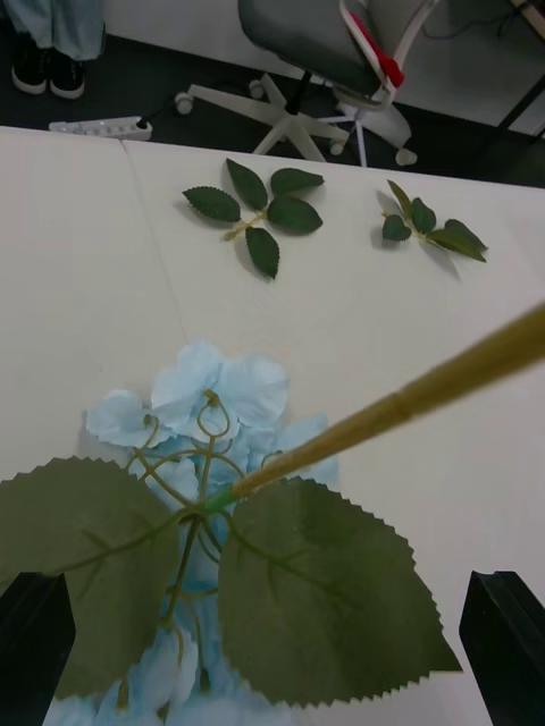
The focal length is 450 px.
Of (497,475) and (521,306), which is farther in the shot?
(521,306)

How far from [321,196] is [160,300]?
0.677 ft

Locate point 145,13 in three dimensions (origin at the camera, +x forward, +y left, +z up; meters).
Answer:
(1.559, 0.439, 1.245)

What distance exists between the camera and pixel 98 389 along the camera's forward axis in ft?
0.799

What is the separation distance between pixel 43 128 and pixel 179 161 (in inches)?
48.22

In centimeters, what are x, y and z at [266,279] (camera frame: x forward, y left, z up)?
(33.3, 0.3, 6.3)

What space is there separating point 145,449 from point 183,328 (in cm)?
10.8

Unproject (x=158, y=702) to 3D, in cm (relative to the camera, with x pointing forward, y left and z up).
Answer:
(15.7, 4.0, -12.1)

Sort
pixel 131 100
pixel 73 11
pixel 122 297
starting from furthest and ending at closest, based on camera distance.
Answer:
pixel 131 100, pixel 73 11, pixel 122 297

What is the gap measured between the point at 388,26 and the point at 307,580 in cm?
156.7

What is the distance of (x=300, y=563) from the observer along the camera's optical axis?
197mm

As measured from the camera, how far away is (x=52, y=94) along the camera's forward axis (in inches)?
53.76

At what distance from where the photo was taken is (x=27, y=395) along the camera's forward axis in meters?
0.227

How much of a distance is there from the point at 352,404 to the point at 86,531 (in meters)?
0.191

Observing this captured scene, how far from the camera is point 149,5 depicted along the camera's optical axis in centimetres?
154.2

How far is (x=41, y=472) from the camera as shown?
0.611 ft

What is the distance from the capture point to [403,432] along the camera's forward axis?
317mm

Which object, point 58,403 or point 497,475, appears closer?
point 58,403

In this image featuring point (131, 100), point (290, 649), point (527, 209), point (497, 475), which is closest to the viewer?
point (290, 649)

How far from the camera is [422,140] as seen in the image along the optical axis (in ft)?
7.332

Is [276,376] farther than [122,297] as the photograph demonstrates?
No

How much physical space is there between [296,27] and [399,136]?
105.3cm

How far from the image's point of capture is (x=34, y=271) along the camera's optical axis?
261 mm
